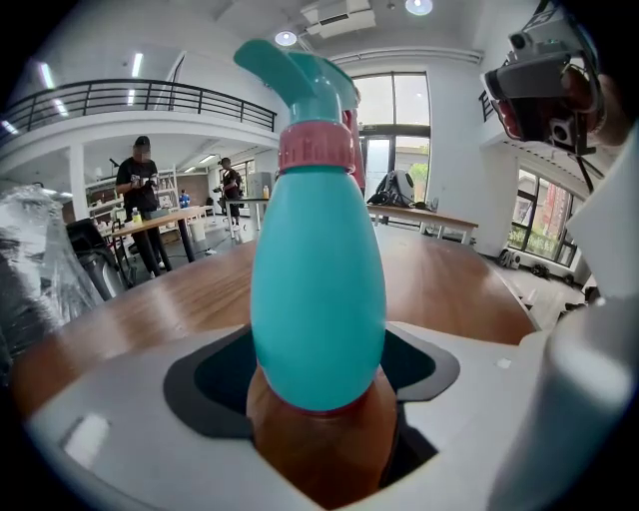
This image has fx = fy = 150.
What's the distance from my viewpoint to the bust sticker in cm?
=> I don't see the bust sticker anywhere in the frame.
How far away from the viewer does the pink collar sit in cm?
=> approx. 6.9 cm
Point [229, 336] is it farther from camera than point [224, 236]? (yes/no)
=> no
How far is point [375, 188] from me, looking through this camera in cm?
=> approx. 371.4 cm
